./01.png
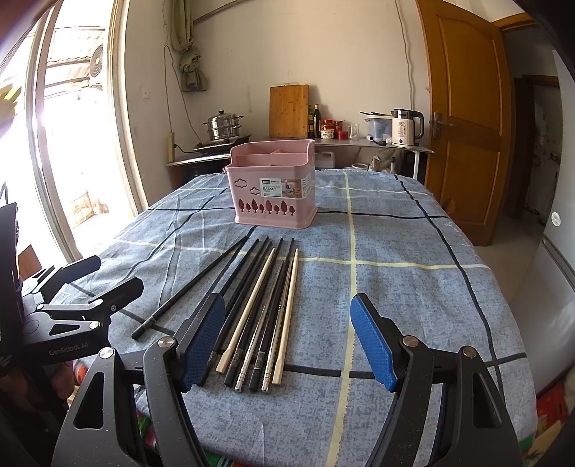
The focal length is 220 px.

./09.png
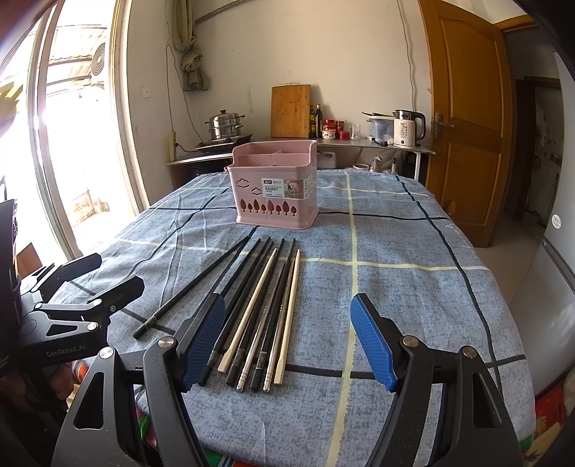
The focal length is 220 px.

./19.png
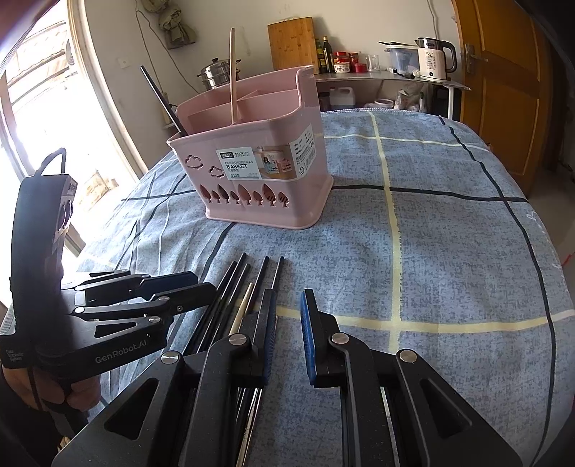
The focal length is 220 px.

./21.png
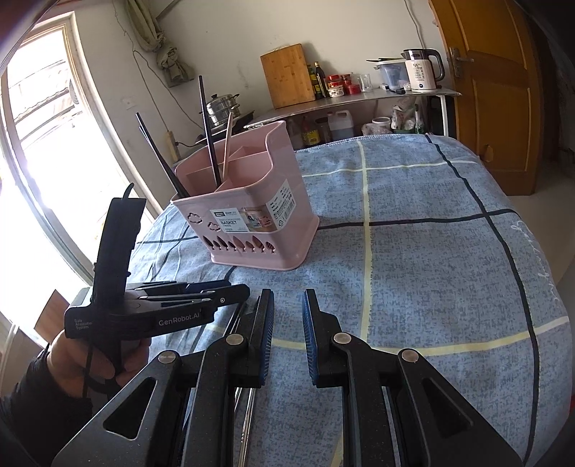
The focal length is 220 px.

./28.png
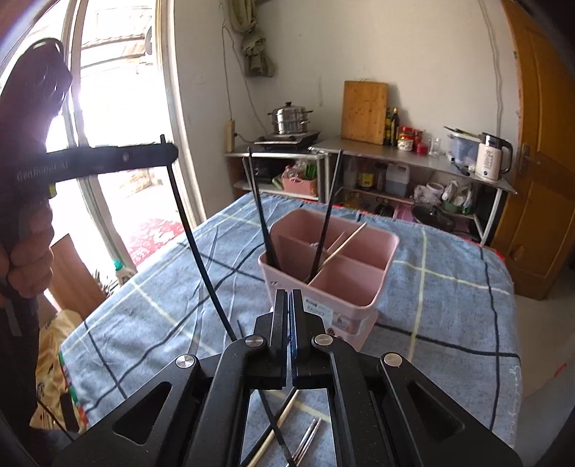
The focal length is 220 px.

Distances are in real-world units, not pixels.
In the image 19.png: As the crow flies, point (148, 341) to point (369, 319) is 136 millimetres.
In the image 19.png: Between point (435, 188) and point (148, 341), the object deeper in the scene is point (435, 188).
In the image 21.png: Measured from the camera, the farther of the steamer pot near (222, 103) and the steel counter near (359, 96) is the steamer pot.
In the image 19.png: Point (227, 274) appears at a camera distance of 192 millimetres.
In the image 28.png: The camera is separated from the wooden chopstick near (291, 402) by 210 millimetres.
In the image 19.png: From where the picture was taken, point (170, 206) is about 301 millimetres away.
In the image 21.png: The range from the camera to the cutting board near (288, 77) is 1176 millimetres.
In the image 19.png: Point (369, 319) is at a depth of 136 millimetres.
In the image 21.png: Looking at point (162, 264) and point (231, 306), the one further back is point (162, 264).
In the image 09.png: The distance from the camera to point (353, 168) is 1535 millimetres.
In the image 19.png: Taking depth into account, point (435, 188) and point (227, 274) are 241 millimetres apart.
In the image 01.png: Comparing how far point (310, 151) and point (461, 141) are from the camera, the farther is point (461, 141).
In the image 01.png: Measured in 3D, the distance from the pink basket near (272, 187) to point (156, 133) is 1452 millimetres.
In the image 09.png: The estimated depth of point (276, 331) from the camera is 204 millimetres.
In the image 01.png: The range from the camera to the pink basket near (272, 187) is 355 millimetres.
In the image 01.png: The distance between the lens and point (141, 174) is 1230 millimetres.
